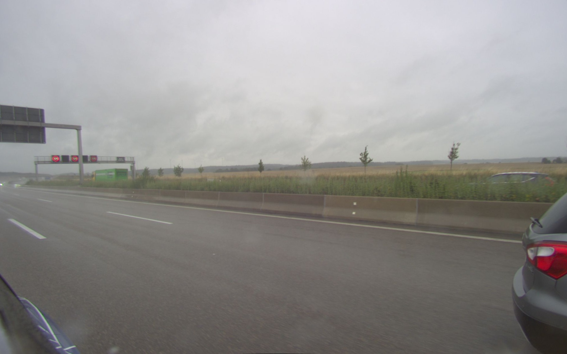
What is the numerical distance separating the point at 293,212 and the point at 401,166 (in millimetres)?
4690

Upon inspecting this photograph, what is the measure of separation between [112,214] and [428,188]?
44.5 ft

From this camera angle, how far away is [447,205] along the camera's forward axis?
29.2 feet

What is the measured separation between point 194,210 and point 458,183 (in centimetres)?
1184

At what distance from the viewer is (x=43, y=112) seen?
35589 millimetres

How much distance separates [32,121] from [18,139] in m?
2.49

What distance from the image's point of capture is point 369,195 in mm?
11219

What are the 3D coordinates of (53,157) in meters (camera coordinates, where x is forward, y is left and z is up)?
(63.63, 48.67, 3.93)

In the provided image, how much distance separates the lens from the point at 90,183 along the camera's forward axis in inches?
1371

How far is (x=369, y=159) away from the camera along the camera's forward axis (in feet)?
123

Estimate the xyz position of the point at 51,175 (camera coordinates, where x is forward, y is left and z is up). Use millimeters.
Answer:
(63707, 49138, 139)

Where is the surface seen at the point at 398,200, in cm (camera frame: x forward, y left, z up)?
(989, -402, -79)

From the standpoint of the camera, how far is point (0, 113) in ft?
107

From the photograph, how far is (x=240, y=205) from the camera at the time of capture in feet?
49.5

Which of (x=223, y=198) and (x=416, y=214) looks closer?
(x=416, y=214)

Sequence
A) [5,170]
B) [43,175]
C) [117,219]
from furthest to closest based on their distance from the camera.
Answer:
[43,175] → [117,219] → [5,170]

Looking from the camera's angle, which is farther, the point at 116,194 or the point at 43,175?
the point at 43,175

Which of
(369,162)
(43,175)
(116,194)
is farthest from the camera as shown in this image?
(43,175)

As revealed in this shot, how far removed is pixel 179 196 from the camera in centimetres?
1927

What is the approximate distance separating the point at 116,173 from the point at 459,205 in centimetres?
6481

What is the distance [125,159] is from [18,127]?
42004 millimetres

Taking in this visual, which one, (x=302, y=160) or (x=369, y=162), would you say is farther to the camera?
(x=302, y=160)

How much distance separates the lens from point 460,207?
8.73m
